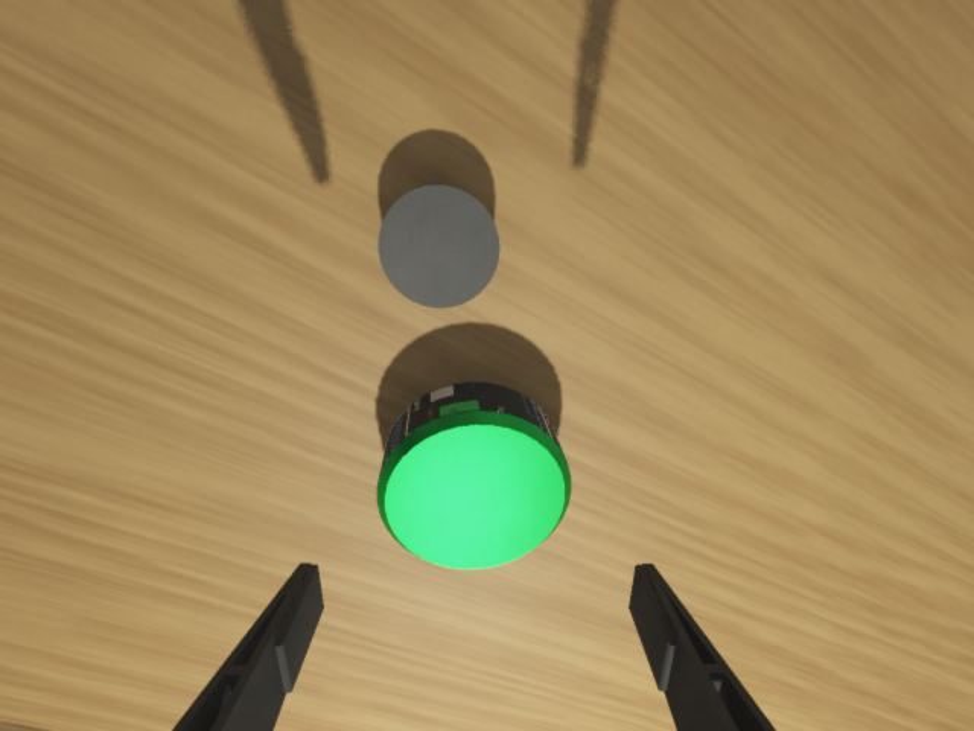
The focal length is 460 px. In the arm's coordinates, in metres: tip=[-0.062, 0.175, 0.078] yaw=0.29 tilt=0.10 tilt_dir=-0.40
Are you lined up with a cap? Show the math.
Cap: pixel (439, 245)
Where the gripper would land: (465, 435)
Offset right in the picture ≈ -0.008 m
Offset up in the picture ≈ 0.070 m
Picture right, in the arm's axes = (cos(yaw), sin(yaw)) = (cos(0.29), sin(0.29)) = (0.958, 0.286)
Picture up, in the arm's axes = (-sin(yaw), cos(yaw)) = (-0.286, 0.958)
Move = offset right × picture right + offset up × picture up = -0.008 × (0.958, 0.286) + 0.070 × (-0.286, 0.958) = (-0.028, 0.065) m
Goal = tip + move = (-0.062, 0.175) + (-0.028, 0.065) = (-0.090, 0.240) m
Distance to move = √((-0.028)² + 0.065²) = 0.071 m
Lined up (within 0.02 m)? 0.071 ≥ 0.02, so no
